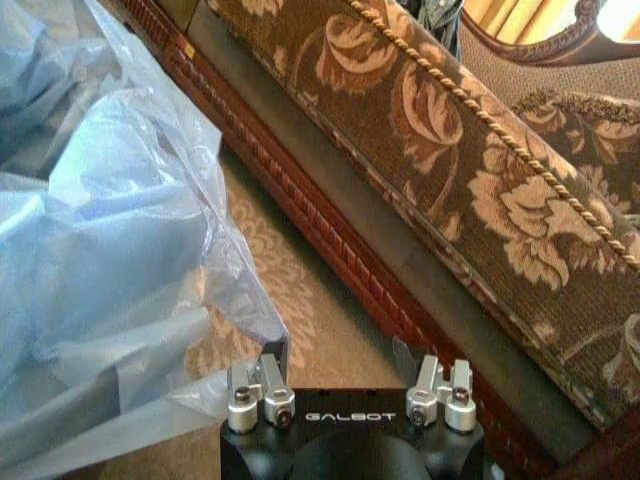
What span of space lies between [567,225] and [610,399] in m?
0.21

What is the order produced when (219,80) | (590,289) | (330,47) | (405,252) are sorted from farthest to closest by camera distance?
1. (219,80)
2. (405,252)
3. (330,47)
4. (590,289)

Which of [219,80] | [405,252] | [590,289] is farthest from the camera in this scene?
[219,80]

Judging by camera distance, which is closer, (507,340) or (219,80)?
(507,340)

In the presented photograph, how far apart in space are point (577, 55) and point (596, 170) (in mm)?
487

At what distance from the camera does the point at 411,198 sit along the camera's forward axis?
0.56 m

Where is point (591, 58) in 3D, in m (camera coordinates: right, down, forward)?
(1.016, -0.533, 1.224)

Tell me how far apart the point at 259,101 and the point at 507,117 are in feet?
1.65

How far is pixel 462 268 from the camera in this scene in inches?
21.36

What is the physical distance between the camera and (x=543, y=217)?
1.648 ft

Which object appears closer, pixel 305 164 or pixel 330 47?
pixel 330 47

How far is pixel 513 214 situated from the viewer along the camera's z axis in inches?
20.13

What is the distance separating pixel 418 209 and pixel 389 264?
0.491ft

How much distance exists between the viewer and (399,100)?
557 millimetres

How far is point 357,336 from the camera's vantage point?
0.77 meters

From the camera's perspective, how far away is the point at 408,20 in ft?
1.90

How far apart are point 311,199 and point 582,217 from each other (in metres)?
0.48

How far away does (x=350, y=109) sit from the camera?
1.908 ft

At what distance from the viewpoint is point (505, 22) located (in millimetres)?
1738

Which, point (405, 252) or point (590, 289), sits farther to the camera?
point (405, 252)

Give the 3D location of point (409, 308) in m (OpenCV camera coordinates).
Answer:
(0.179, 0.095, 0.671)

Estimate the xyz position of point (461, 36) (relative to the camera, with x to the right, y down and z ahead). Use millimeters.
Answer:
(566, -642, 1322)

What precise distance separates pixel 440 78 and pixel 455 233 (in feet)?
0.64
